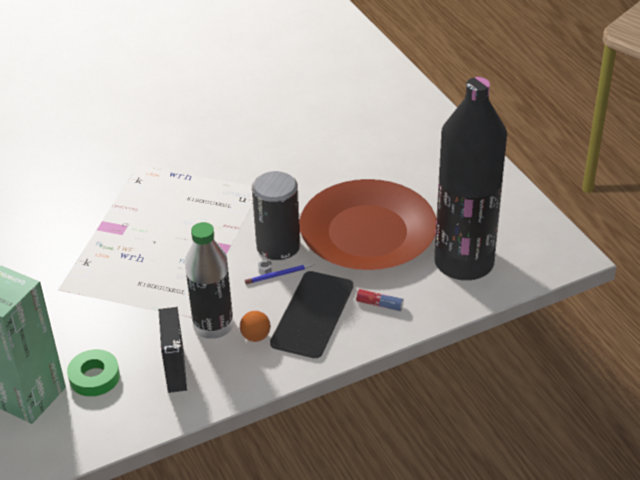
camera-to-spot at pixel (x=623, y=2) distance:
3.8 metres
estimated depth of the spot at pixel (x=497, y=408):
2.6 metres
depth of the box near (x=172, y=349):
1.6 metres
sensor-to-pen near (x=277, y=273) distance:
1.8 metres
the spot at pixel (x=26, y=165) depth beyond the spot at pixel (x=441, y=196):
0.3 metres
